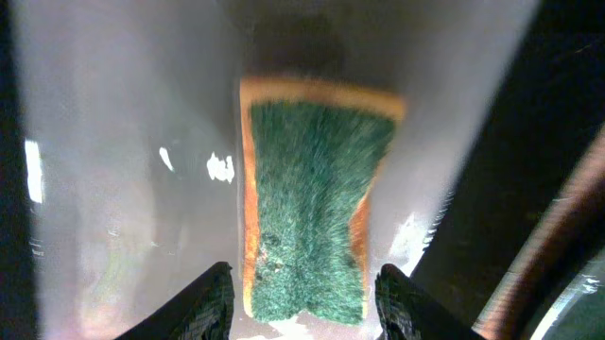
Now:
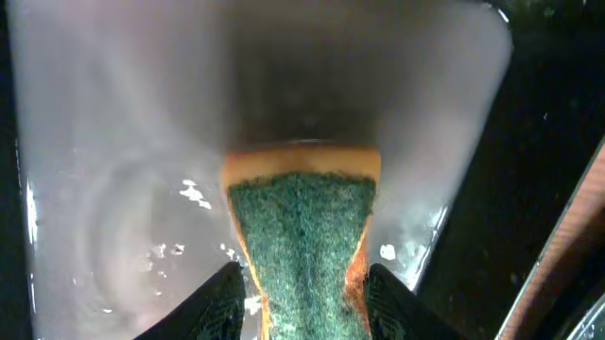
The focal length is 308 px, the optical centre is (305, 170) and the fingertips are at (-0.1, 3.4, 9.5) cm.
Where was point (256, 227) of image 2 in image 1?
[273, 152]
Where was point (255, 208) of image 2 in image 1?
[276, 130]
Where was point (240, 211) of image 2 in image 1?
[260, 131]
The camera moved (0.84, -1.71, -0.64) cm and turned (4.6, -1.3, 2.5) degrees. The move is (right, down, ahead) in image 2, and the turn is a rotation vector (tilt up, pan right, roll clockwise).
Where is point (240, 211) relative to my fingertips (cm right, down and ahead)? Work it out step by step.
Same point in image 1: (260, 131)
Lens distortion: small
With the camera's turn undone = (260, 131) rotated by (-4.6, 1.3, -2.5) degrees = (266, 158)
Parallax in y = 158 - 211 = -53 px
Pixels from centre = 158 - 170 = -12 px
Depth = (focal length * move down - pixels from centre * move ahead) / parallax = (308 * (-1.71) - (-12) * (-0.64)) / (-53) = (-526.68 - 7.68) / (-53) = -534.36 / (-53) = 10.1 cm
Right of the camera = (x - centre x) * depth / focal length = (240 - 305) * 10.1 / 308 = -2.1 cm
Down from the camera = (y - centre y) * depth / focal length = (211 - 170) * 10.1 / 308 = 1.3 cm
From the fingertips = (right, down, depth) - fingertips = (-2.1, 1.3, 10.1) - (-0.1, 3.4, 9.5) = (-2.0, -2.1, 0.6) cm
Between the fingers? maybe
